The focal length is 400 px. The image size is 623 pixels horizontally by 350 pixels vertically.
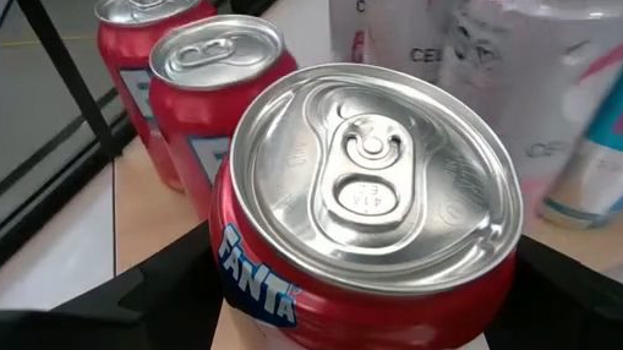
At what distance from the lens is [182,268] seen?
7.3 cm

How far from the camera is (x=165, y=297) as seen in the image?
0.211 ft

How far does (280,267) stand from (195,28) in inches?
5.39

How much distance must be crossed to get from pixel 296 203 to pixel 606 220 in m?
0.234

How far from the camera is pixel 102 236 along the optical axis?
29.9 cm

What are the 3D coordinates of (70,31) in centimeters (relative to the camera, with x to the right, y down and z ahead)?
(-139.0, -82.8, 220.0)

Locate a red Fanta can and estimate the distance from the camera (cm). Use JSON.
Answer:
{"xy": [369, 214], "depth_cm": 6.8}

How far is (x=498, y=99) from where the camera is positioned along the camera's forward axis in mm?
133

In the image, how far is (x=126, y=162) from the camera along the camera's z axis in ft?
0.957

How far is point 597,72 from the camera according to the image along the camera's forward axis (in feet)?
0.401

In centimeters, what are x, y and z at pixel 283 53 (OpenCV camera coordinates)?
(-1.1, -4.9, 15.8)

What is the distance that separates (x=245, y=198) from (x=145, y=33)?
14.5 centimetres

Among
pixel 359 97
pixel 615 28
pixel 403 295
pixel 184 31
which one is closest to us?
pixel 403 295

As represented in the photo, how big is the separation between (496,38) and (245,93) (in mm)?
85

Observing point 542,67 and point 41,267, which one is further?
point 41,267

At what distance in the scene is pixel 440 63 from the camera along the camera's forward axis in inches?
7.50

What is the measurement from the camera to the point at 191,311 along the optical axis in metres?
0.075

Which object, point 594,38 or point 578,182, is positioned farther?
point 578,182
